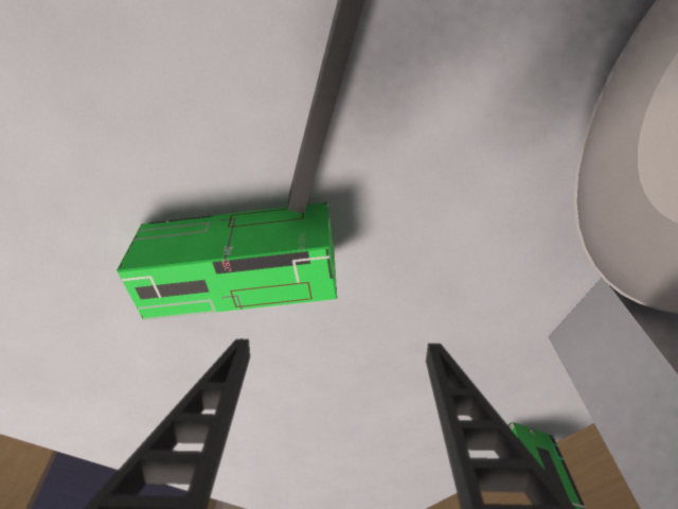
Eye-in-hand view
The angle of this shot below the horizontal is 52 deg.
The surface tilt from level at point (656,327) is 90 deg.
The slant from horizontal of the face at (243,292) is 0 deg.
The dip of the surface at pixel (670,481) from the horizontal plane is 90 deg.
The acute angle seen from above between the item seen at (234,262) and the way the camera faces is 87 deg.
